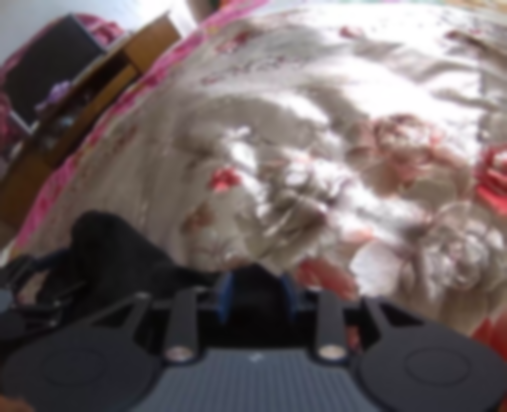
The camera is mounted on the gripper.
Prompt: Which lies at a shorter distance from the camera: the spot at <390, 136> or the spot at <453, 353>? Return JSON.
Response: {"estimate": "spot at <453, 353>"}

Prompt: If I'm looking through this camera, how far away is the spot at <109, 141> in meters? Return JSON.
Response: {"estimate_m": 0.538}

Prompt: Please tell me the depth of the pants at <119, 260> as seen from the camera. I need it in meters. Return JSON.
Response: {"estimate_m": 0.193}

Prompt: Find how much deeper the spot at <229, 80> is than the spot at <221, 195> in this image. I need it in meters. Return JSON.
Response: {"estimate_m": 0.144}

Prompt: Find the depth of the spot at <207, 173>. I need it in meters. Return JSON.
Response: {"estimate_m": 0.277}

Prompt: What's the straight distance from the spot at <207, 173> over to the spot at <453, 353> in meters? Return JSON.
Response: {"estimate_m": 0.264}

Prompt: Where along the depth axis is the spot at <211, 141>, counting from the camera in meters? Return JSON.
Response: {"estimate_m": 0.310}

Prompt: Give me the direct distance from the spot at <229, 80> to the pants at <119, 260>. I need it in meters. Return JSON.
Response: {"estimate_m": 0.330}

